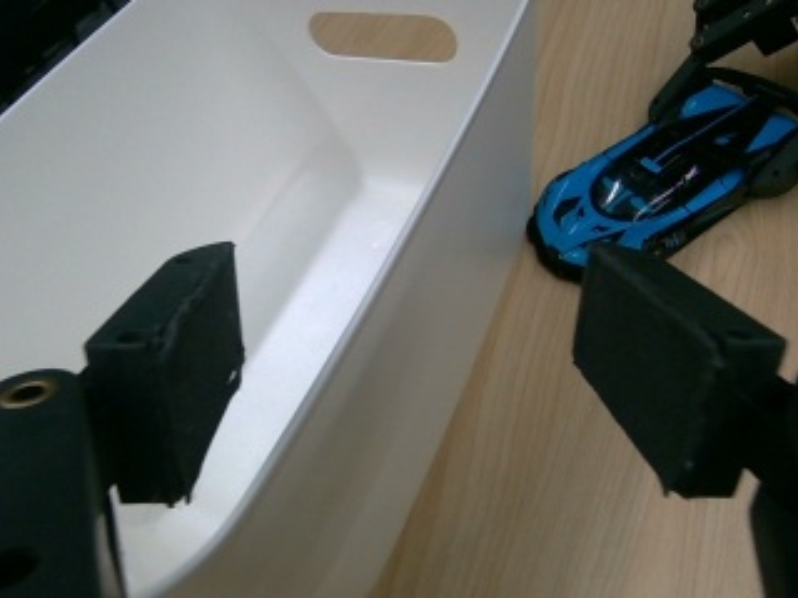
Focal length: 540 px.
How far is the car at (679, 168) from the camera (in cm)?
28.1
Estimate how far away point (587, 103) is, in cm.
35.5
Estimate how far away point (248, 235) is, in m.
0.332
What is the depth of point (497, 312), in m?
0.283
